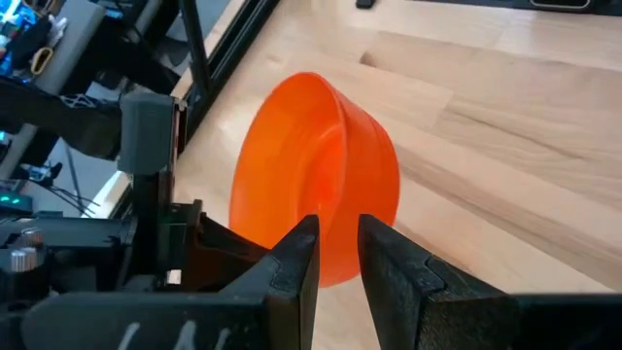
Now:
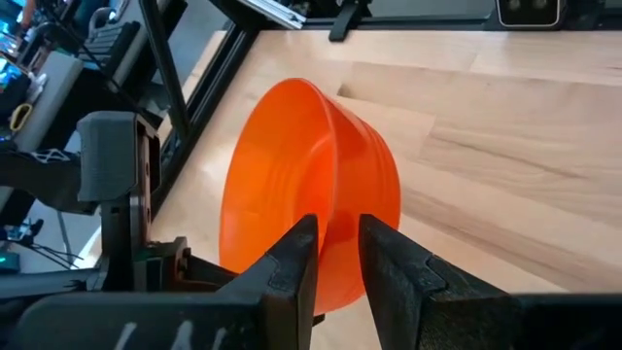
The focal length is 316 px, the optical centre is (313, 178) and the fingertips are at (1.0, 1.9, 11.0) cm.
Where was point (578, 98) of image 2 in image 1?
[595, 83]
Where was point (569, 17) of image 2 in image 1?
[599, 1]
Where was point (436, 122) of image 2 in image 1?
[454, 97]
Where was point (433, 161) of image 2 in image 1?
[446, 134]
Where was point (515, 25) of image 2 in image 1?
[545, 5]
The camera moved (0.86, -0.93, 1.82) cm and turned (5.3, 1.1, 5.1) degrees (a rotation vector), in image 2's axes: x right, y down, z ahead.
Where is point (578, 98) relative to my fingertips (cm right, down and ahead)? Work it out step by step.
In image 1: (595, 83)
Lens distortion: small
Without the rotation = (595, 83) rotated by (-5.3, -1.1, -5.1) degrees = (569, 92)
Parallax in x = 569 - 578 = -9 px, too small to triangulate
Depth by eye ≈ 21.7 cm
Right of the camera ≈ 18.5 cm
Down from the camera ≈ -5.6 cm
Offset = (right, down, depth) - fingertips = (18.5, -5.6, 21.7) - (1.0, 1.9, 11.0) = (17.5, -7.5, 10.7) cm
Between the fingers? no
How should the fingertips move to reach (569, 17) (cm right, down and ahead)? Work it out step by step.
In image 1: (599, 1)
Lens distortion: small
Without the rotation = (599, 1) rotated by (-5.3, -1.1, -5.1) degrees = (560, 18)
Parallax in x = 560 - 569 = -9 px, too small to triangulate
Depth by eye ≈ 23.4 cm
Right of the camera ≈ 19.2 cm
Down from the camera ≈ -12.0 cm
Offset = (right, down, depth) - fingertips = (19.2, -12.0, 23.4) - (1.0, 1.9, 11.0) = (18.2, -13.9, 12.4) cm
Between the fingers? no
